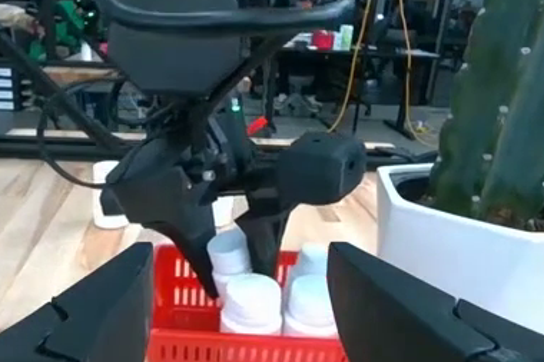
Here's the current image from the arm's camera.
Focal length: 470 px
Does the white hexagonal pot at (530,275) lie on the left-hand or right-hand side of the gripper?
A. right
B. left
A. right
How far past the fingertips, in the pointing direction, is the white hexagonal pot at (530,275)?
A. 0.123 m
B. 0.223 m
A. 0.123 m
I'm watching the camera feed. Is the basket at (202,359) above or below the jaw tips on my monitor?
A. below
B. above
A. below
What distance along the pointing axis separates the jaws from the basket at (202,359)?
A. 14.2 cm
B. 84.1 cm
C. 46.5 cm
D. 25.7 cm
A. 14.2 cm
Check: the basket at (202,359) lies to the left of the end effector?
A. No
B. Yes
B. Yes
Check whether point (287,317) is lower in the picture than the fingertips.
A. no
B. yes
B. yes
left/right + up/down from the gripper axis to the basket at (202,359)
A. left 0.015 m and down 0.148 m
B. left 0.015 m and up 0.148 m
A. left 0.015 m and down 0.148 m
